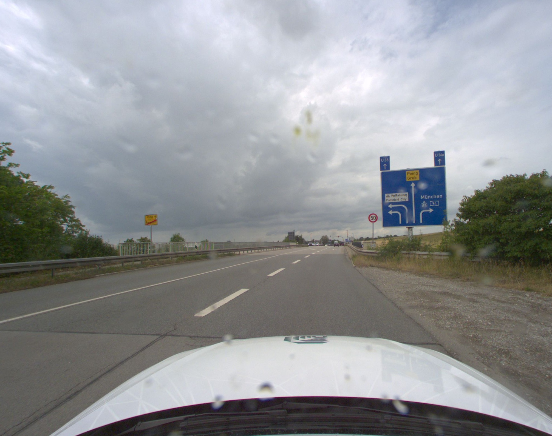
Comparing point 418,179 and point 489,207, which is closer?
point 489,207

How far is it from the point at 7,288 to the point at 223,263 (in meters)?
9.63

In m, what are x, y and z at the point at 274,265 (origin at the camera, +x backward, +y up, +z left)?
(-15.61, -2.77, -0.01)

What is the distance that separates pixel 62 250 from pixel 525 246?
64.7ft

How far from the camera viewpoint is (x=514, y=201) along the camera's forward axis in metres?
7.07

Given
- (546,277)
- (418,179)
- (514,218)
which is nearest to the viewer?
(546,277)

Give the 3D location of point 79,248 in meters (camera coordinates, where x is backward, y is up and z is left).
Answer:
(-15.98, -1.77, 10.82)

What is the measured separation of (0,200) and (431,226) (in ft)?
70.9

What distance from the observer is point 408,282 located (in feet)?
26.3

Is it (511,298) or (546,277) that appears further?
(546,277)

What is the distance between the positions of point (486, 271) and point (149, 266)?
1557cm

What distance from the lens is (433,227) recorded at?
15.2 metres

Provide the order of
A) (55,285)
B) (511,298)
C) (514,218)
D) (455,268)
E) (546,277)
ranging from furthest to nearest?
(55,285)
(455,268)
(514,218)
(546,277)
(511,298)

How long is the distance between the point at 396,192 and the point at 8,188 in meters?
20.0

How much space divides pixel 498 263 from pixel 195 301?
29.8 ft

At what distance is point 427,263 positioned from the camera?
413 inches

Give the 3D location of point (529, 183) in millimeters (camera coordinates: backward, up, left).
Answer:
(-6744, 952, -7016)

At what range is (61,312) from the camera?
236 inches

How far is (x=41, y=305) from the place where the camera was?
6.79 metres

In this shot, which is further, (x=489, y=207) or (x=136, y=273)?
(x=136, y=273)

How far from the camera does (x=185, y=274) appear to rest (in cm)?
1214

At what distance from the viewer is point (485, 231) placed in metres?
8.09

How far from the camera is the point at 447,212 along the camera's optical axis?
47.7 feet
